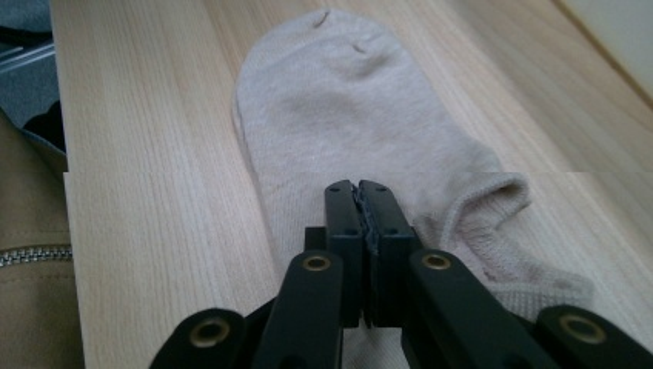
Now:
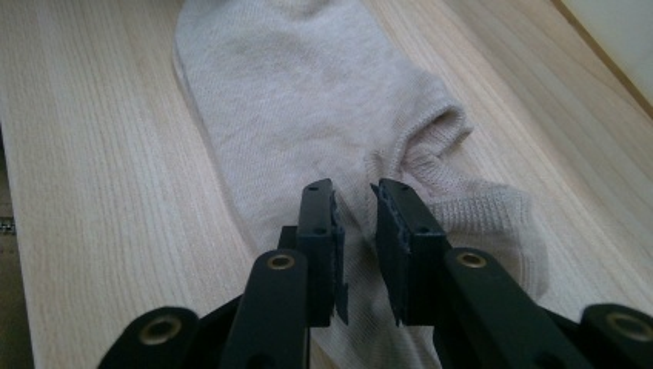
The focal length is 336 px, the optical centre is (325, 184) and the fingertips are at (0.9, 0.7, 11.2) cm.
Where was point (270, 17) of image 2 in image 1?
[325, 78]
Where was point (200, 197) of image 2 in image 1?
[243, 243]
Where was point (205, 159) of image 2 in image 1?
[250, 205]
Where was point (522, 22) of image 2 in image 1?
[562, 68]
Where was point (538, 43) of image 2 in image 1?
[579, 91]
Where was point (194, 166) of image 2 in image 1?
[237, 212]
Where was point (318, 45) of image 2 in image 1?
[369, 105]
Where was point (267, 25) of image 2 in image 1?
[322, 85]
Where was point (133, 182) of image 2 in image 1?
[179, 226]
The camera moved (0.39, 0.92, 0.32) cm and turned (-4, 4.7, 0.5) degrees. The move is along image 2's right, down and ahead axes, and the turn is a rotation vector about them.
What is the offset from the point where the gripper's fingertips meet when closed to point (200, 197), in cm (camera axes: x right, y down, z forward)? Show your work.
Same point in image 1: (243, 243)
Lens distortion: small
With the camera's turn undone = (243, 243) rotated by (4, -4.7, -0.5) degrees = (215, 221)
Disparity in y = 221 - 197 = 24 px
Pixels from centre = 221 - 184 = 37 px
Depth = (focal length * move down - pixels from centre * move ahead) / disparity = (336 * 0.92 - 37 * 0.32) / 24 = (309.12 - 11.84) / 24 = 297.28 / 24 = 12.4 cm
Right of the camera = (x - centre x) * depth / focal length = (200 - 325) * 12.4 / 336 = -4.6 cm
Down from the camera = (y - centre y) * depth / focal length = (197 - 184) * 12.4 / 336 = 0.5 cm
Offset = (right, down, depth) - fingertips = (-4.6, 0.5, 12.4) - (0.9, 0.7, 11.2) = (-5.5, -0.2, 1.2) cm
Between the fingers? no
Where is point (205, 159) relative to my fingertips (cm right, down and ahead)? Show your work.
Same point in image 1: (250, 205)
Lens distortion: small
With the camera's turn undone = (250, 205) rotated by (4, -4.7, -0.5) degrees = (221, 182)
Disparity in y = 182 - 159 = 23 px
Pixels from centre = 182 - 184 = -2 px
Depth = (focal length * move down - pixels from centre * move ahead) / disparity = (336 * 0.92 - (-2) * 0.32) / 23 = (309.12 - (-0.64)) / 23 = 309.76 / 23 = 13.5 cm
Right of the camera = (x - centre x) * depth / focal length = (205 - 325) * 13.5 / 336 = -4.8 cm
Down from the camera = (y - centre y) * depth / focal length = (159 - 184) * 13.5 / 336 = -1.0 cm
Offset = (right, down, depth) - fingertips = (-4.8, -1.0, 13.5) - (0.9, 0.7, 11.2) = (-5.7, -1.7, 2.3) cm
Between the fingers? no
